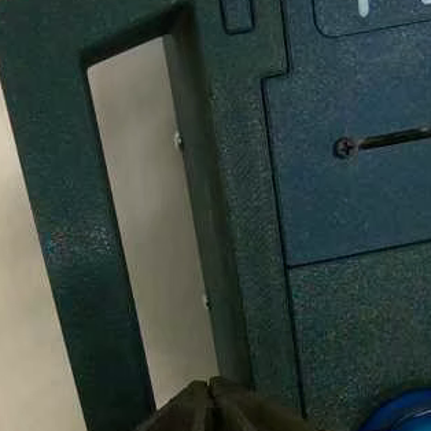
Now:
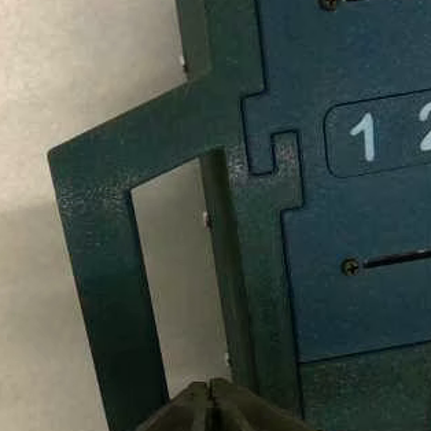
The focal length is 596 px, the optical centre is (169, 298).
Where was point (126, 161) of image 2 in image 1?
moved
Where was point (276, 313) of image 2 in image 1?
moved
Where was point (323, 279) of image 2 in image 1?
moved
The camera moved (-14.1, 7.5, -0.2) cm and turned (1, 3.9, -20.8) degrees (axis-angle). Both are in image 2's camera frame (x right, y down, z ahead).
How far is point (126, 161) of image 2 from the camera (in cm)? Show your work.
In image 1: it moved, so can't triangulate
Depth by eye ≈ 12.3 cm
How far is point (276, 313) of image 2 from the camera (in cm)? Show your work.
In image 1: it moved, so can't triangulate
Depth by eye ≈ 13.6 cm
